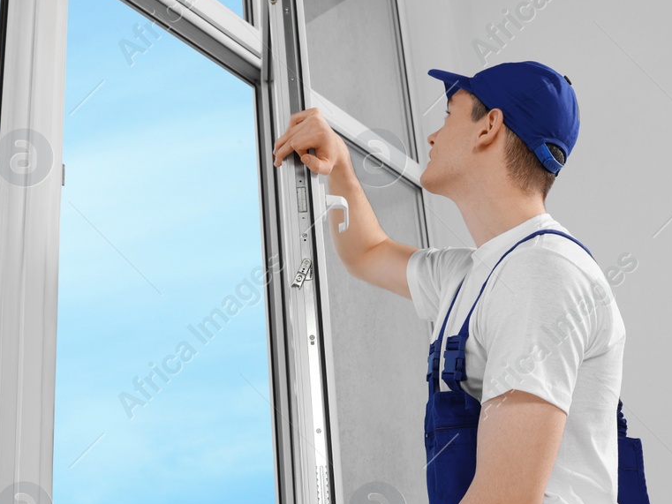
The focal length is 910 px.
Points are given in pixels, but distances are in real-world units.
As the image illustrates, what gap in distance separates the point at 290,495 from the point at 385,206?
122 cm

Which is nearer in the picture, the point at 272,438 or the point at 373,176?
the point at 272,438

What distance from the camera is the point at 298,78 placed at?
1.79m

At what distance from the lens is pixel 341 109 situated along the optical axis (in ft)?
8.90

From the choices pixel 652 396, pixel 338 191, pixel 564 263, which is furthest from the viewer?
pixel 652 396

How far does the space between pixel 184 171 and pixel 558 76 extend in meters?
0.81

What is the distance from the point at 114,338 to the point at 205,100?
0.73 m

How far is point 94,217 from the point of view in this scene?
171cm

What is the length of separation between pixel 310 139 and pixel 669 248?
1401 millimetres

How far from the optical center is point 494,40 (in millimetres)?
3177

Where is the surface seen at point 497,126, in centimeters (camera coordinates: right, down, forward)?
(25, -20, 154)

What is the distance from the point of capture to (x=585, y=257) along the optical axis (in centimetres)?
138

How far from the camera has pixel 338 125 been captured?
2580mm

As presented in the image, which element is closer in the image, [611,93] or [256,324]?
[256,324]

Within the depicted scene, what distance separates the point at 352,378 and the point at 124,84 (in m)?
0.93

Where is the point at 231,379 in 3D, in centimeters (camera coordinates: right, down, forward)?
(-22, 27, 191)

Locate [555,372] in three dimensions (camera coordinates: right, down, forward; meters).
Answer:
(0.27, 0.15, 1.17)

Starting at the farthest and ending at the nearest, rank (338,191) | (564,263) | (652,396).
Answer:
(652,396)
(338,191)
(564,263)

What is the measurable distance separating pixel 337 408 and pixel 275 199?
0.50m

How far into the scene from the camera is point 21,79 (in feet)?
5.16

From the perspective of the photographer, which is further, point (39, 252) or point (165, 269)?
point (165, 269)

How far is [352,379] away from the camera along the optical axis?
7.61 ft

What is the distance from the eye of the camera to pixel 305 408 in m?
1.76
